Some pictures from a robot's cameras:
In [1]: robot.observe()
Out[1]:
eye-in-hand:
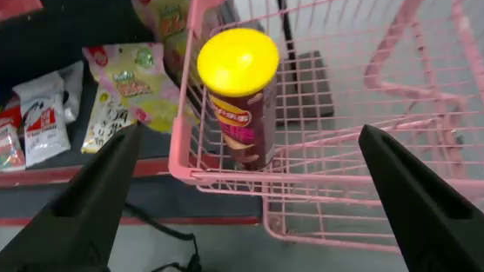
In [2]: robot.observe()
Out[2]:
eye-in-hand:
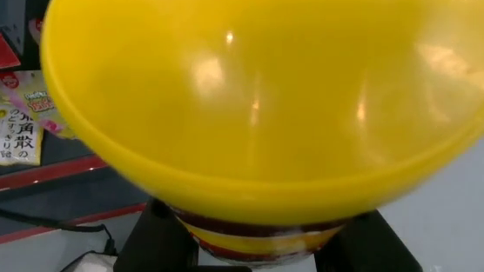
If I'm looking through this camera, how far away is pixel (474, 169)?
In this image, the depth of pixel (474, 169) is roughly 1.272 metres.
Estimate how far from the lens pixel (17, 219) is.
Pixel (17, 219) has a depth from the camera of 1.038 metres.
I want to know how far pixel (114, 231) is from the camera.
The z-distance from the camera to pixel (114, 231) is 1.079 metres.
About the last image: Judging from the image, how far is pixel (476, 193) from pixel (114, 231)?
Going straight from pixel (476, 193) to pixel (114, 231) covers 1.465 metres.
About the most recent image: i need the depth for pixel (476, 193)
Looking through the camera, pixel (476, 193) is about 1.235 metres away.
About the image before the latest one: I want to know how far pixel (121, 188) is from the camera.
In camera coordinates, pixel (121, 188) has a depth of 0.100 metres.
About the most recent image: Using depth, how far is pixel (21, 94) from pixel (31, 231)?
Measured in 3D, the distance from pixel (21, 94) to pixel (31, 231) is 0.730 metres.
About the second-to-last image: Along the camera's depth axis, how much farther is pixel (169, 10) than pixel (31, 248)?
Depth-wise, pixel (169, 10) exceeds pixel (31, 248) by 0.478 metres.
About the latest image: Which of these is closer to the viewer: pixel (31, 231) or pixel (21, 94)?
Pixel (31, 231) and pixel (21, 94) differ in depth, and the closer of them is pixel (21, 94).
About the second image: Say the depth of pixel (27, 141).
Pixel (27, 141) is at a depth of 0.697 metres.
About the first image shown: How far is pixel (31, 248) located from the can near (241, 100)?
A string stretched from pixel (31, 248) to the can near (241, 100) would measure 0.205 metres.
